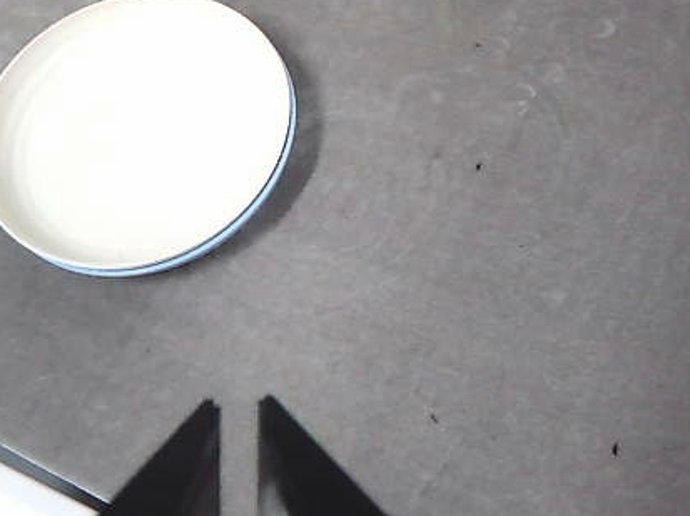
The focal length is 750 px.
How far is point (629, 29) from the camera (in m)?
0.446
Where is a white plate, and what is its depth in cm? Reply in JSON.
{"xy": [134, 129], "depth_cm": 48.9}
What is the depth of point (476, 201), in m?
0.421
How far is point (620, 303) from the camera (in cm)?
37.9
